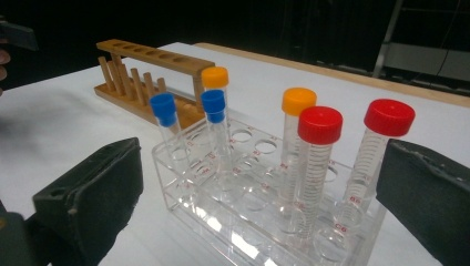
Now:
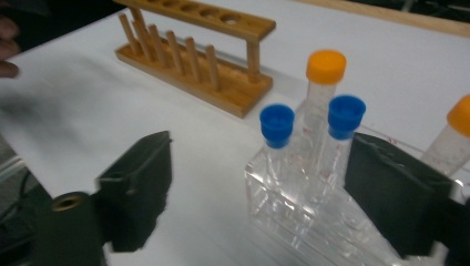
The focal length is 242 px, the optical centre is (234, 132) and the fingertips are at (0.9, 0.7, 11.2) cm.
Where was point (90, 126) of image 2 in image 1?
[52, 142]
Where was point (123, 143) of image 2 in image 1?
[80, 155]
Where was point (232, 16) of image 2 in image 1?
[182, 58]
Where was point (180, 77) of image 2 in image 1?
[141, 107]
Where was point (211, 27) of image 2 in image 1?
[166, 66]
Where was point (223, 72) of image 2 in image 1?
[178, 105]
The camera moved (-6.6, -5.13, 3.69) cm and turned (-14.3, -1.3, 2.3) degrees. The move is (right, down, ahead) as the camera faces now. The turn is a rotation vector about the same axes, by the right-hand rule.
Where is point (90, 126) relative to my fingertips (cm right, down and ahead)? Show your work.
Same point in image 1: (52, 142)
Lens distortion: small
With the camera's turn undone = (52, 142) rotated by (14.3, 1.3, -2.3) degrees = (57, 89)
Parallax in y = 89 - 126 = -37 px
Pixels from centre = 89 - 132 = -43 px
Depth = (focal length × move down - pixels from centre × move ahead) / parallax = (242 × (-5.13) - (-43) × 3.69) / (-37) = (-1241.46 - (-158.67)) / (-37) = -1082.79 / (-37) = 29.3 cm
Right of the camera ≈ -17.7 cm
Down from the camera ≈ -0.7 cm
Offset = (right, down, depth) - fingertips = (-17.7, -0.7, 29.3) - (0.9, 0.7, 11.2) = (-18.6, -1.4, 18.1) cm
Between the fingers? no
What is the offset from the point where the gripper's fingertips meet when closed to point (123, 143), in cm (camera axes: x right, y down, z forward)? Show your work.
Same point in image 1: (80, 155)
Lens distortion: small
With the camera's turn undone = (80, 155) rotated by (14.3, 1.3, -2.3) degrees = (87, 100)
Parallax in y = 100 - 143 = -43 px
Pixels from centre = 100 - 132 = -32 px
Depth = (focal length × move down - pixels from centre × move ahead) / parallax = (242 × (-5.13) - (-32) × 3.69) / (-43) = (-1241.46 - (-118.08)) / (-43) = -1123.38 / (-43) = 26.1 cm
Right of the camera = (x - centre x) × depth / focal length = (123 - 234) × 26.1 / 242 = -12.0 cm
Down from the camera = (y - centre y) × depth / focal length = (143 - 132) × 26.1 / 242 = 1.2 cm
Offset = (right, down, depth) - fingertips = (-12.0, 1.2, 26.1) - (0.9, 0.7, 11.2) = (-12.9, 0.5, 14.9) cm
Between the fingers? no
